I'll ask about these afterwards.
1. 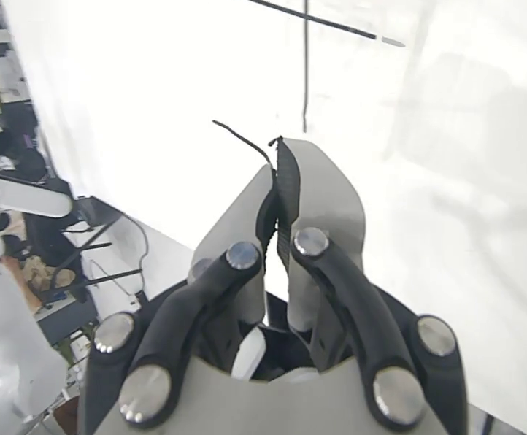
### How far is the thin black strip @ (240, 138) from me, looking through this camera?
283 millimeters.

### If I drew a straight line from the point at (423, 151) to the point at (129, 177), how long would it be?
442 millimeters.

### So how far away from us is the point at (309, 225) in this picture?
97 millimeters.

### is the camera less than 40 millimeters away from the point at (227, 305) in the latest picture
No.

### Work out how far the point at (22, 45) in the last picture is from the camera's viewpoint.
585 millimeters.

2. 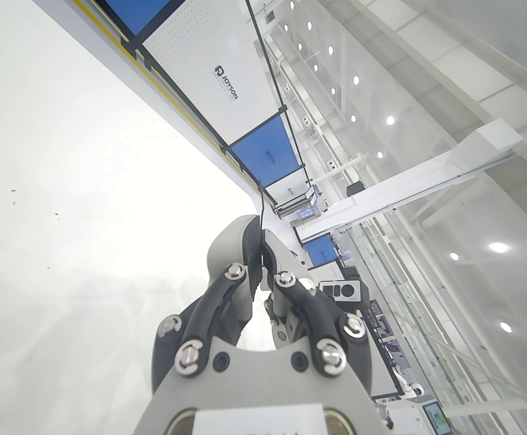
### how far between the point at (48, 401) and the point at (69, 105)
273 millimeters.

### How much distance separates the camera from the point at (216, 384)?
55 millimeters.

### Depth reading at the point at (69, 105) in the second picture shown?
207 millimeters.

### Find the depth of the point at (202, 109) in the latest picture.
1660 millimeters.

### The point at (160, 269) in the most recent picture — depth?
237 millimeters.

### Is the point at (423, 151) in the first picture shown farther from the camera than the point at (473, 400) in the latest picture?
No.

